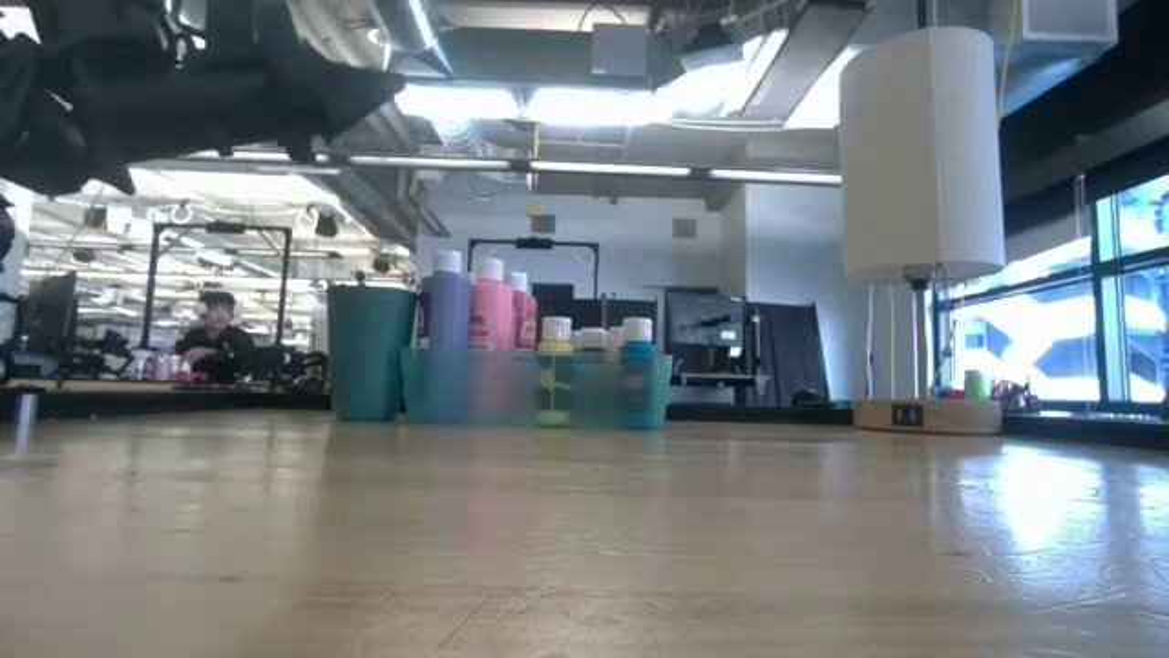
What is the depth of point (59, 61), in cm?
39.3
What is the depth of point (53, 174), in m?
0.395
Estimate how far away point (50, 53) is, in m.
0.384
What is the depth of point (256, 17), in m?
0.359
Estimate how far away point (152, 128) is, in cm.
39.6
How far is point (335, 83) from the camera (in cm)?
44.9
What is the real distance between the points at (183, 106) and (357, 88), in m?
0.116
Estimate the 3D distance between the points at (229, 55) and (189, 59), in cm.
2.5
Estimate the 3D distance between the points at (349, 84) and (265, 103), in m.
0.063
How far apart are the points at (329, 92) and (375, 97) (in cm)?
3.3
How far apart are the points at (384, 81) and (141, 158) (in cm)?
17.6
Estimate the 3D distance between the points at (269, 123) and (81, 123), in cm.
10.9
